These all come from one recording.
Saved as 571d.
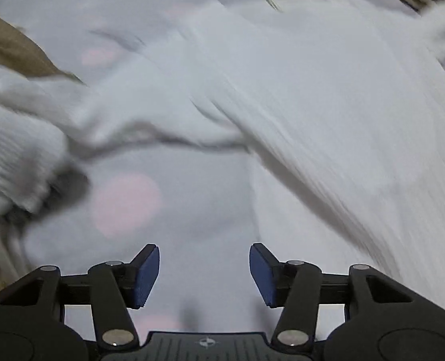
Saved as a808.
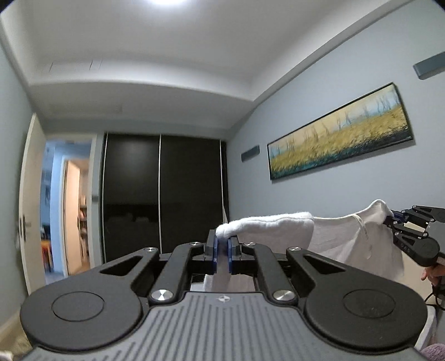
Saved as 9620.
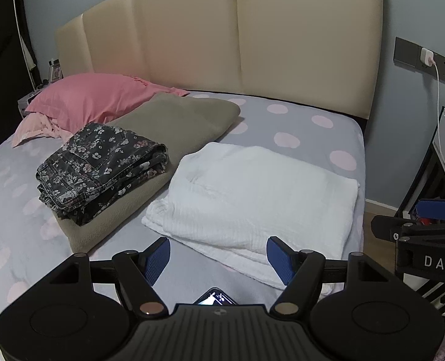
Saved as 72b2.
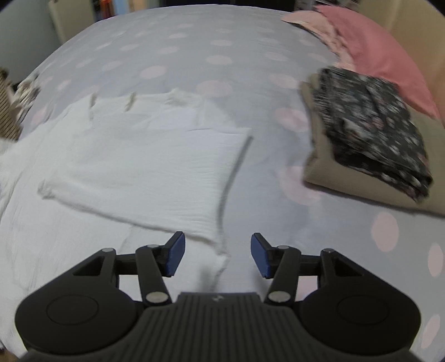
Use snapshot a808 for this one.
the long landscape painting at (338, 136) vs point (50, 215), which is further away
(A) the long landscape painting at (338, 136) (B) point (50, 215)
B
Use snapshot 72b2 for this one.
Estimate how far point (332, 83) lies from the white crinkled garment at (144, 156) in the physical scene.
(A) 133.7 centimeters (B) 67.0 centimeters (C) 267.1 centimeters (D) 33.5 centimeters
D
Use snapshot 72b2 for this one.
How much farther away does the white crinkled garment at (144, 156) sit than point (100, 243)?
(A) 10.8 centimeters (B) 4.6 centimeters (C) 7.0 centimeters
C
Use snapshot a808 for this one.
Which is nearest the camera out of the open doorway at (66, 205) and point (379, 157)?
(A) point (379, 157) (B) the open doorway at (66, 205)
A
